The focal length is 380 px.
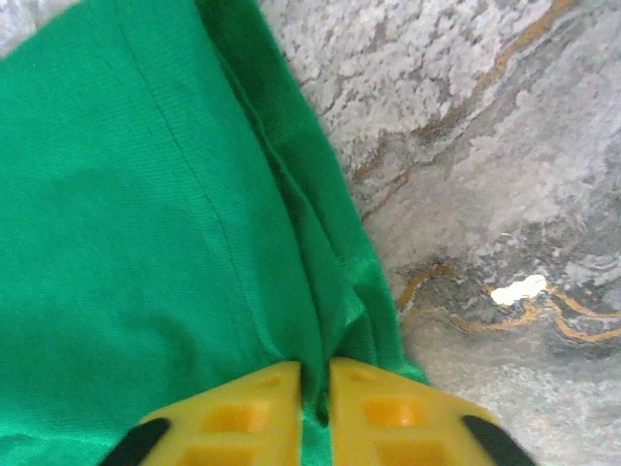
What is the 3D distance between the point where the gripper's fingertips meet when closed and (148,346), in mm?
43

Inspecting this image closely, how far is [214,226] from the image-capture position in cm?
8.2

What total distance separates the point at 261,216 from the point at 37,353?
0.255ft

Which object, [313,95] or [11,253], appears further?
[11,253]

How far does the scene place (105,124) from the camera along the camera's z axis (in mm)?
78

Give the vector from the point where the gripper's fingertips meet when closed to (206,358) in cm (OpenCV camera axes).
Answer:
(-2.7, -0.4, 0.1)

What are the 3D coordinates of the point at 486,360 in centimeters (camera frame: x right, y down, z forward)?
(4.0, 2.9, 8.6)

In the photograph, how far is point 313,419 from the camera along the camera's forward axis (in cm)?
8.9

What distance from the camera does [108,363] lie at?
0.326 ft

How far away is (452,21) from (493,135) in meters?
0.021

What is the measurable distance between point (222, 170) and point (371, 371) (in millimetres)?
53

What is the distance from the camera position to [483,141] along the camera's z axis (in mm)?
70

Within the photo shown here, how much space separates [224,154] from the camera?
0.075 metres

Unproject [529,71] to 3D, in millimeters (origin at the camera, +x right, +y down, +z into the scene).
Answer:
(38, -28, 65)

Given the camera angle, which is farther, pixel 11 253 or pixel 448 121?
pixel 11 253

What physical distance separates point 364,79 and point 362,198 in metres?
0.023

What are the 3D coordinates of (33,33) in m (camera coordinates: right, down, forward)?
(-0.057, -0.041, 0.078)

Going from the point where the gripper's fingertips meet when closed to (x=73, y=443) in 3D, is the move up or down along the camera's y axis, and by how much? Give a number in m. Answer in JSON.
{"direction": "down", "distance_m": 0.027}

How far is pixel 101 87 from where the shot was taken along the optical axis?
7.5cm

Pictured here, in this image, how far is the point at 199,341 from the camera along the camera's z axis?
0.093 m

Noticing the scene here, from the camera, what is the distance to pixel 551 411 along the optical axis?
0.088 metres

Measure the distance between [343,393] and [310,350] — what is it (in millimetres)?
15

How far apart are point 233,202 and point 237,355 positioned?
3.9cm

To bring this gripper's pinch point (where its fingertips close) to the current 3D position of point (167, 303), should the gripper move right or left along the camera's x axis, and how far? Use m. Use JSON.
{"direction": "left", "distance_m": 0.036}

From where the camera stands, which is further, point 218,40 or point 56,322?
point 56,322
